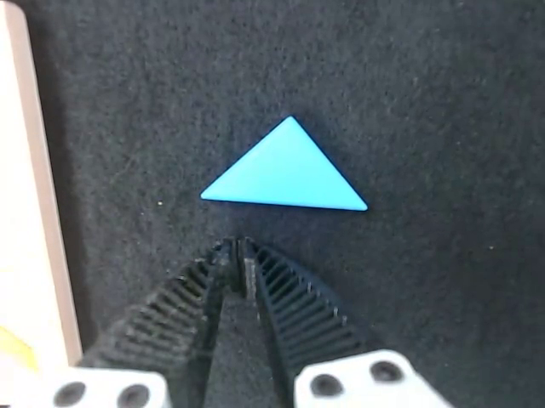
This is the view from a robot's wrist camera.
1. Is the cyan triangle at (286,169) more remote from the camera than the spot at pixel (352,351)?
yes
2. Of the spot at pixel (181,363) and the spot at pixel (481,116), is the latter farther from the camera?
yes
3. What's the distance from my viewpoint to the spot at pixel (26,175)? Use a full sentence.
The spot at pixel (26,175) has a depth from the camera of 11.3cm.
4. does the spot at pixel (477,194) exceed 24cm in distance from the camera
no
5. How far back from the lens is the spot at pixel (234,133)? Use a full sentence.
The z-distance from the camera to the spot at pixel (234,133) is 11.5cm.
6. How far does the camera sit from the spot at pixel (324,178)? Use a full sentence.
The spot at pixel (324,178) is at a depth of 10.8cm.
